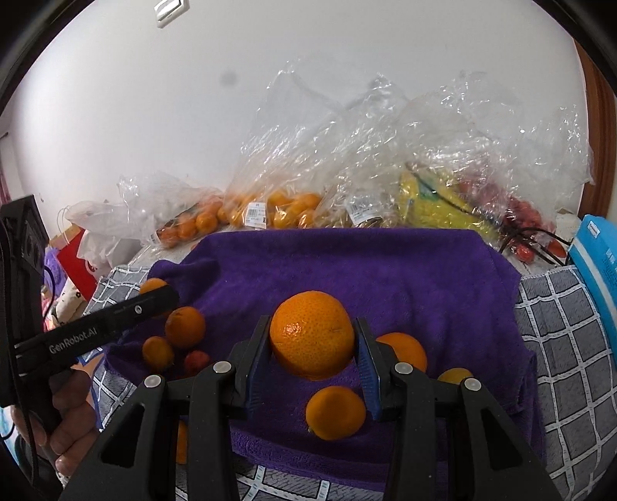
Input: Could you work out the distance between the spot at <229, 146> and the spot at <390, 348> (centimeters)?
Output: My estimate is 42.7 centimeters.
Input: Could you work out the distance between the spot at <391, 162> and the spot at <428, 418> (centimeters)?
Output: My estimate is 27.8 centimeters.
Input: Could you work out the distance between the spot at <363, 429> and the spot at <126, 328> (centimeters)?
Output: My estimate is 16.1 centimeters.
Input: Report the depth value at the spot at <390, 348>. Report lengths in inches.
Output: Roughly 3.6 inches from the viewpoint.
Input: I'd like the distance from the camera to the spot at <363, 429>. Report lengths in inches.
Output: That's 4.6 inches.
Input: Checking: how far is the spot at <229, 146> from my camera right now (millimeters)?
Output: It's roughly 382 millimeters from the lens.
